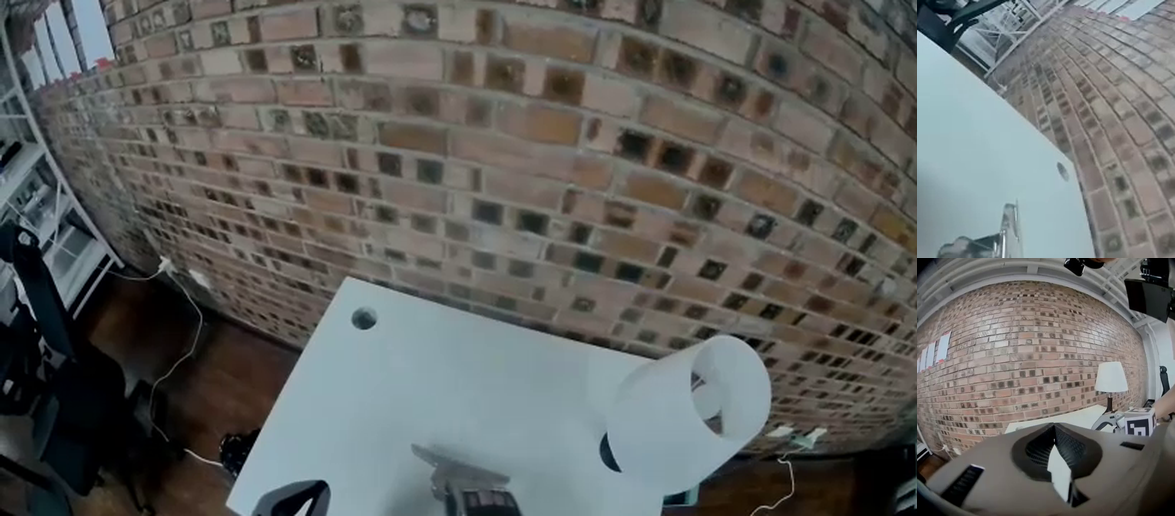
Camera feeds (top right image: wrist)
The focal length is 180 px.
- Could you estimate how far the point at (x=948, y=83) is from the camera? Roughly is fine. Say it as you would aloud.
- Twenty-eight centimetres
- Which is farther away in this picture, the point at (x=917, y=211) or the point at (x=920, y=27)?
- The point at (x=920, y=27)
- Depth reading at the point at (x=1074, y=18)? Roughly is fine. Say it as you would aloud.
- One hundred forty-five centimetres
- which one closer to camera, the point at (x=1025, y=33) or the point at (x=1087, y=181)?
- The point at (x=1087, y=181)
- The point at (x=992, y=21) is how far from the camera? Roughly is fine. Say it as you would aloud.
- Two hundred centimetres
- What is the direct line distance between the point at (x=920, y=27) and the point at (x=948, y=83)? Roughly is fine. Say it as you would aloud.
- Ninety-nine centimetres
